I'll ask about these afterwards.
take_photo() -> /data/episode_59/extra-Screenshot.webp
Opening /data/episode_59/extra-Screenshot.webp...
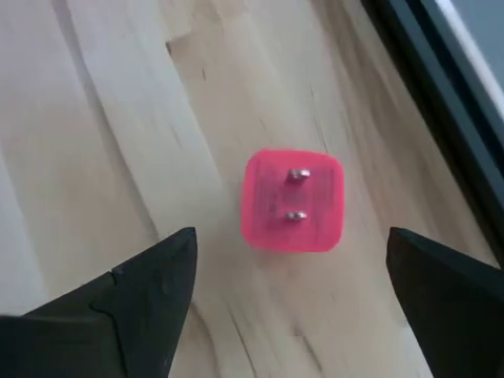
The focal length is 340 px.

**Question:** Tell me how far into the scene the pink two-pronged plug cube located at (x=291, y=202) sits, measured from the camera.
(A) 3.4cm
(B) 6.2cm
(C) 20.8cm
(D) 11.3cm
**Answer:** (D)

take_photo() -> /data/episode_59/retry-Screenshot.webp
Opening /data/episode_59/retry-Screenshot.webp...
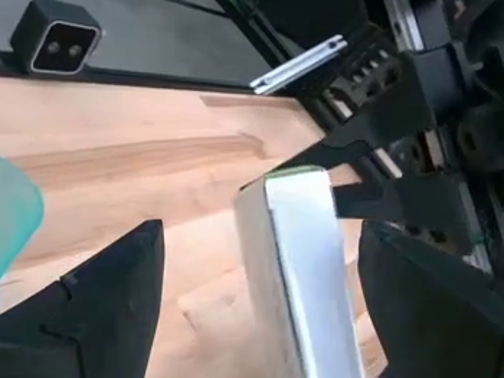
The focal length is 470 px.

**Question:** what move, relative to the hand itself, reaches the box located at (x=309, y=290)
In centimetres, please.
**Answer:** 0.9cm right, 1.2cm down, 0.1cm back

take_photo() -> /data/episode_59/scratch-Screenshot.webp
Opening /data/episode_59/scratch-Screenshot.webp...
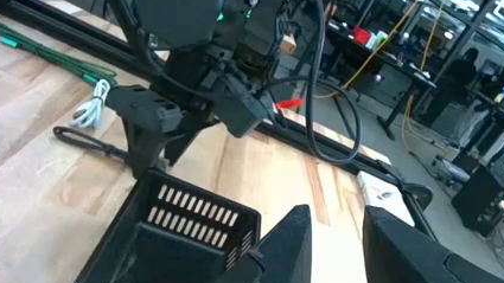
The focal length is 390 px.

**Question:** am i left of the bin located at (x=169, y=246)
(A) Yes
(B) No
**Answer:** (B)

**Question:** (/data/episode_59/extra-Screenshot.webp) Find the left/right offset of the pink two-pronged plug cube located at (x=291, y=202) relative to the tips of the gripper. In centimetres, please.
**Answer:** 0.3cm left

